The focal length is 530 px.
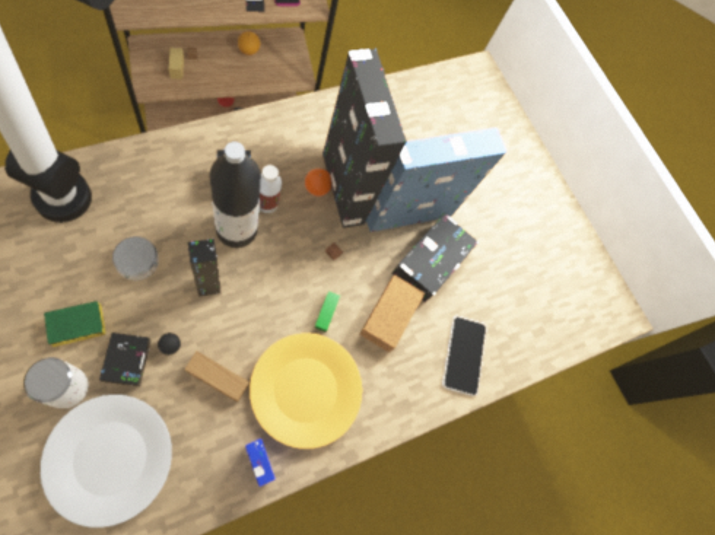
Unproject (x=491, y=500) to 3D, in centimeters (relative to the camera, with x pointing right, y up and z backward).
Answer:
(44.2, -77.6, -180.5)

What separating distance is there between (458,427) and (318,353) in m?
0.992

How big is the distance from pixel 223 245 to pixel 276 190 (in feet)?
0.542

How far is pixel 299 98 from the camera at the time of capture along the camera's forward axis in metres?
1.265

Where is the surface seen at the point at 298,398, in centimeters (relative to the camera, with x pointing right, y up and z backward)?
(-11.5, -25.3, -102.3)

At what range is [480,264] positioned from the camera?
1209 millimetres

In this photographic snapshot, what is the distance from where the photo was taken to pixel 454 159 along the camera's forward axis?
3.126ft

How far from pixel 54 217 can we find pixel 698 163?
2.650 m

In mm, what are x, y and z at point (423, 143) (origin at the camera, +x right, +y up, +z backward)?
(117, 222, -952)

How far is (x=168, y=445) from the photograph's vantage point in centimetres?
93.1

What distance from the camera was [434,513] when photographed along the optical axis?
69.03 inches

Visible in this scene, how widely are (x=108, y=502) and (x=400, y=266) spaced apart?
0.689 m

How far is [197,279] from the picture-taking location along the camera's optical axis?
95.5 cm

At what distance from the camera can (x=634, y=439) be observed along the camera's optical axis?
198.4cm

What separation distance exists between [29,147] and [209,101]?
1.340 m

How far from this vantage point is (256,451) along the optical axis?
89.2cm

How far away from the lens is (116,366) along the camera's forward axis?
0.952 m
